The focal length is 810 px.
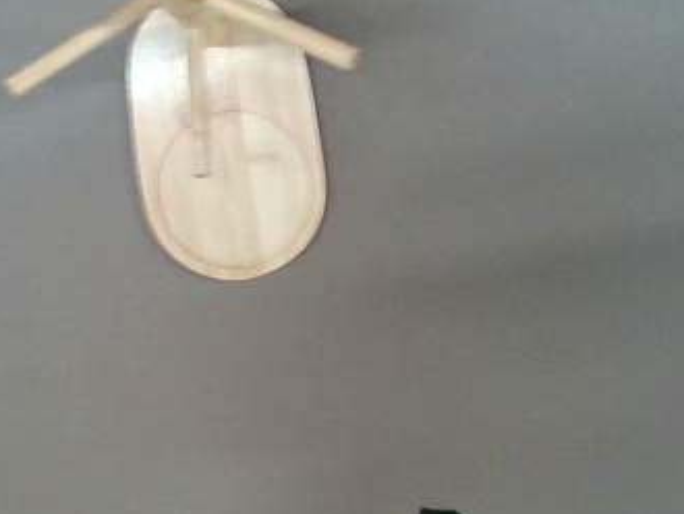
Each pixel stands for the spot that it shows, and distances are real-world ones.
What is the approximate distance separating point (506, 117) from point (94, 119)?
31.0 cm

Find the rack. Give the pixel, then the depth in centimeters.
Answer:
(218, 100), 58.7 centimeters

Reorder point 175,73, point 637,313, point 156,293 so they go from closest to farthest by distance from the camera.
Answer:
point 175,73, point 156,293, point 637,313

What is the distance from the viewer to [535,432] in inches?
26.34

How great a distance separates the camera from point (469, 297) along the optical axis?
2.112 feet

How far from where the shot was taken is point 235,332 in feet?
2.068

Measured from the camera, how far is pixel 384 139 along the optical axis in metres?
0.615

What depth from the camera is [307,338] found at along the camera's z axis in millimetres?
637

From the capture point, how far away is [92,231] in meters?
0.605

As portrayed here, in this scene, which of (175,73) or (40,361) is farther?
(40,361)

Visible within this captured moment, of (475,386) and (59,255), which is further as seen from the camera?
(475,386)

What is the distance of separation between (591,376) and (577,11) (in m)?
0.280

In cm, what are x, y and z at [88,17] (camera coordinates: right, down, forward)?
(-18.9, -17.9, 57.7)

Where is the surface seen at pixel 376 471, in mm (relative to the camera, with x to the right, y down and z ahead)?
(26, 174, 663)

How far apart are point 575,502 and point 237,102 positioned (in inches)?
16.59

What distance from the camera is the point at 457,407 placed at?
2.162 ft

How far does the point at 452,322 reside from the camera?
646 mm

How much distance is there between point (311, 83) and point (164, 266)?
17.9cm
